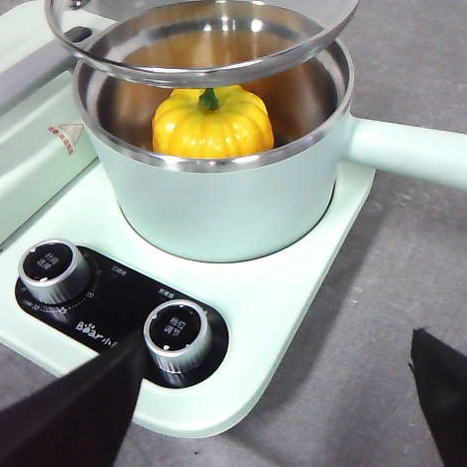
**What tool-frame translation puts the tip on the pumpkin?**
The pumpkin is 4.1 centimetres left, 3.7 centimetres up and 18.8 centimetres forward.

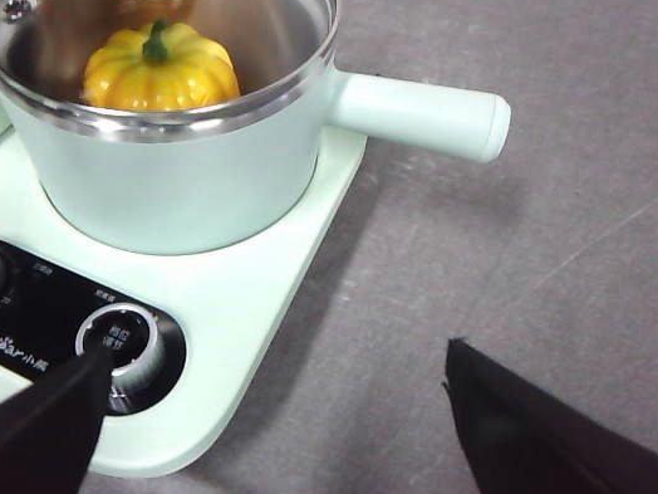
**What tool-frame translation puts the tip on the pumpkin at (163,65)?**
The pumpkin at (163,65) is 5.8 centimetres left, 4.3 centimetres up and 19.1 centimetres forward.

